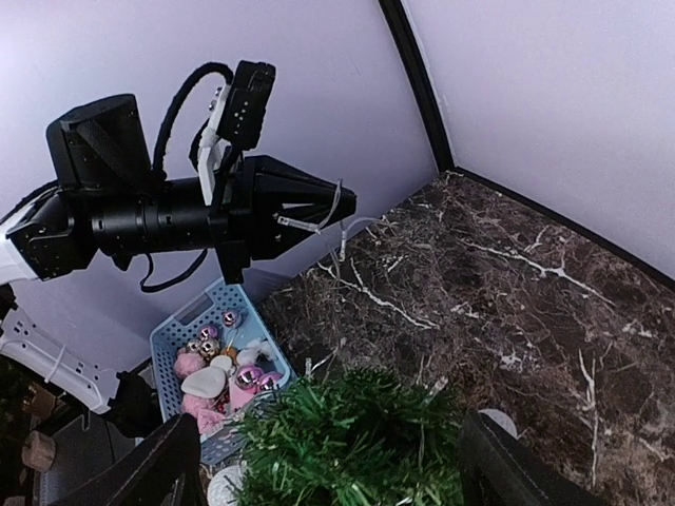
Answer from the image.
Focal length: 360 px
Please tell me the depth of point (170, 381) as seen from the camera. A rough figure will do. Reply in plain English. Close to 56 centimetres.
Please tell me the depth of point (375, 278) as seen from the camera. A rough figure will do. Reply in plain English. Close to 61 centimetres.
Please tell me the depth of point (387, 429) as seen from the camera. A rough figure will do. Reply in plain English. Close to 16 centimetres.
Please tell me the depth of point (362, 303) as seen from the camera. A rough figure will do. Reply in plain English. Close to 58 centimetres.
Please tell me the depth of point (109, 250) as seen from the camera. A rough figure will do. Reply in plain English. Close to 25 centimetres.
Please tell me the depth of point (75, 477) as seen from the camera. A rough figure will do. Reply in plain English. Close to 53 centimetres.
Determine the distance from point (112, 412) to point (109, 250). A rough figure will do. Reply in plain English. ~33 centimetres
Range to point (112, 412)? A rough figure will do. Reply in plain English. Depth: 43 centimetres.
